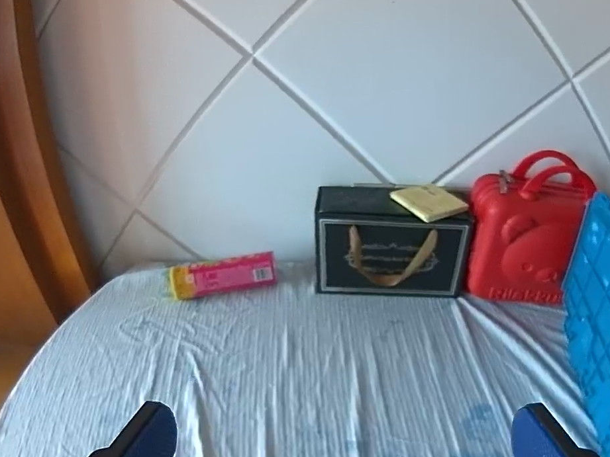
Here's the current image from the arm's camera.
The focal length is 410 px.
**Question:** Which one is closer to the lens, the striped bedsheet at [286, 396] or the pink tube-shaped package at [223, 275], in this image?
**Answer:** It's the striped bedsheet.

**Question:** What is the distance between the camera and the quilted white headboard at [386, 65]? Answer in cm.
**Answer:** Looks like 64.7cm.

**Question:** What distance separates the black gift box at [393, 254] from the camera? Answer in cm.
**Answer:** It's roughly 74.2cm from the lens.

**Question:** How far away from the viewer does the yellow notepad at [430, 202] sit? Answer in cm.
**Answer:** The yellow notepad at [430, 202] sits about 71.3cm away.

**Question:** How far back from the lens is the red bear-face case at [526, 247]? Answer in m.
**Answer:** The camera is 0.677m from the red bear-face case at [526, 247].

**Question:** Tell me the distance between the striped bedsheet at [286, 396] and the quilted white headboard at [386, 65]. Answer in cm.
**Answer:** My estimate is 58.9cm.

